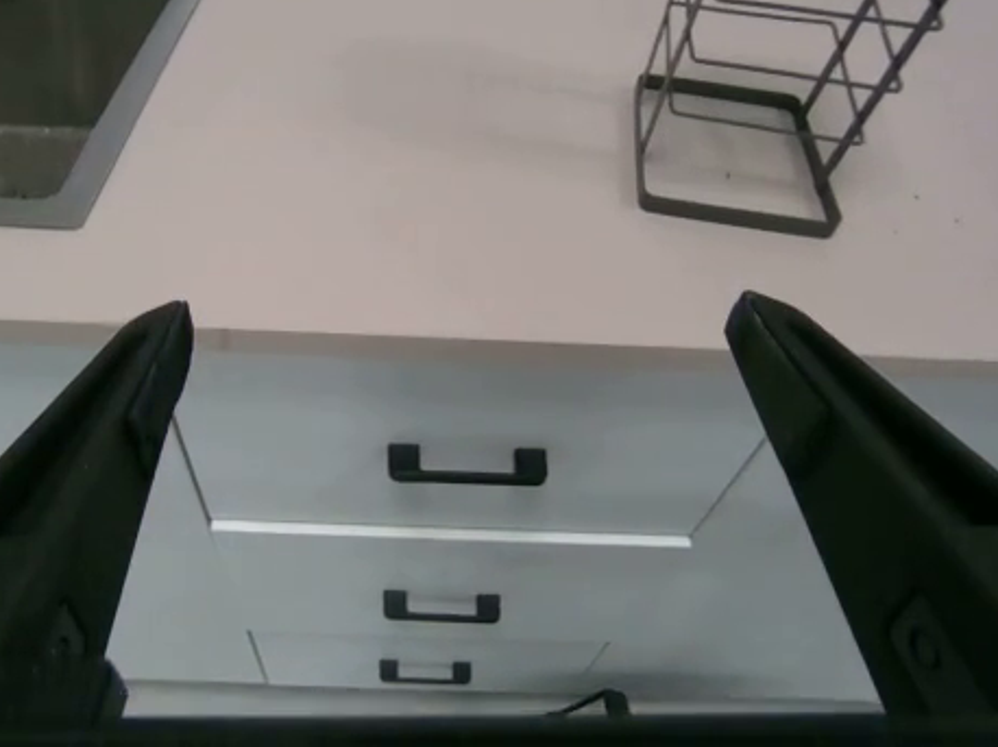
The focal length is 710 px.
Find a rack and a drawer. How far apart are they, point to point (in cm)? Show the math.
Rack: pixel (792, 105), depth ≈ 50.5 cm
Drawer: pixel (293, 419), depth ≈ 42.1 cm
Offset in the image plane ≈ 40.5 cm
Depth offset = 50.5 − 42.1 = 8.4 cm
Total distance = √(offset in the image plane² + depth offset²) = √(40.5² + 8.4²) = 41.4 cm
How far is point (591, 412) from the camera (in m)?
0.41
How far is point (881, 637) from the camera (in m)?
0.09
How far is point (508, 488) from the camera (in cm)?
48.3
